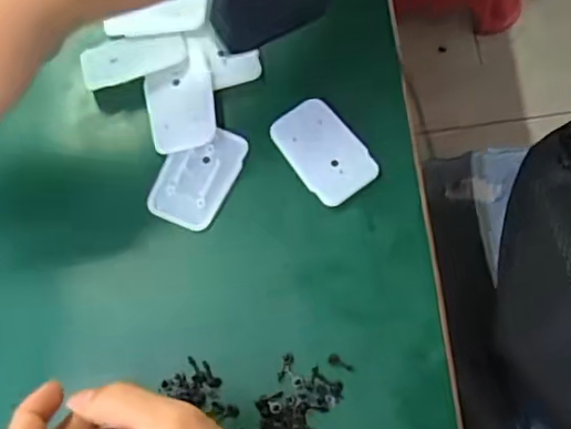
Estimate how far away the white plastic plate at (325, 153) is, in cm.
41.0
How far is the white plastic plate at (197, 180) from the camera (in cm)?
40.9
